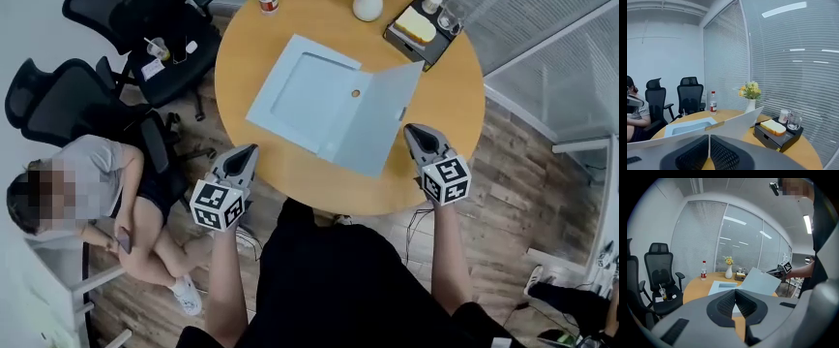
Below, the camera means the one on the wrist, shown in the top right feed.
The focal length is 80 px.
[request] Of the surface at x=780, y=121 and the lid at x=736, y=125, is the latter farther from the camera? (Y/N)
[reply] N
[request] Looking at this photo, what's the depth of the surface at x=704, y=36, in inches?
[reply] 63.7
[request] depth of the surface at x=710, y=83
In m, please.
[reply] 1.536
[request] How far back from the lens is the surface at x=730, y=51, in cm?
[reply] 115.0
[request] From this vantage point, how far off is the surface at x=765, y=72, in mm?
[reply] 836
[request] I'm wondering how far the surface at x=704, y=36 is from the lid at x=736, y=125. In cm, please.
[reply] 201.5
